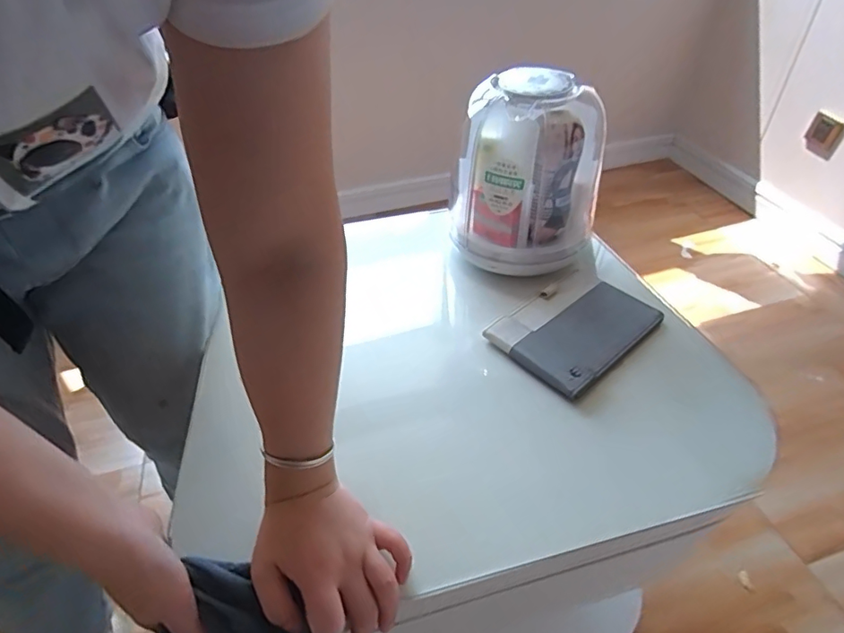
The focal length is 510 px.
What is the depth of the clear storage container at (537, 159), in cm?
61.7
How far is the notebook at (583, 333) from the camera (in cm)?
58.9
